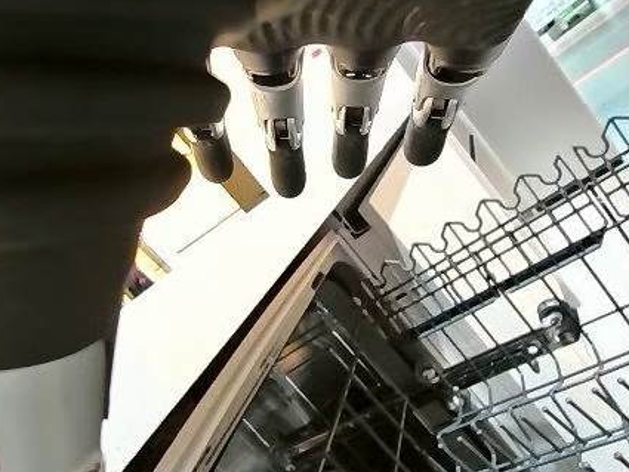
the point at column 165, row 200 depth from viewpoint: 0.07 m
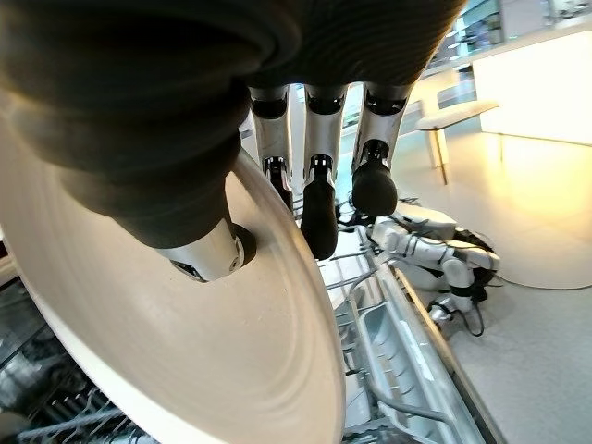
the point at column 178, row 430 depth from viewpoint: 0.16 m
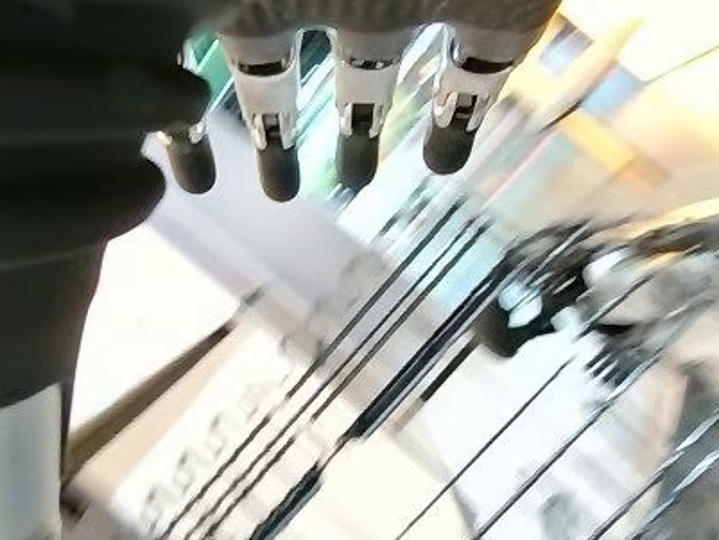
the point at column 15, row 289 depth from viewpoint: 0.06 m
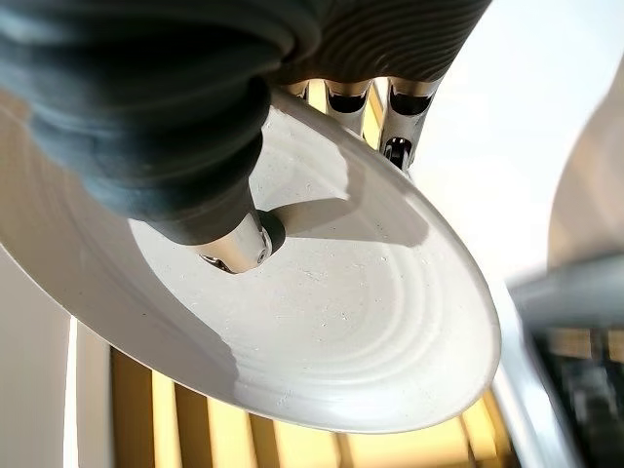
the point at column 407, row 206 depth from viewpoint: 0.08 m
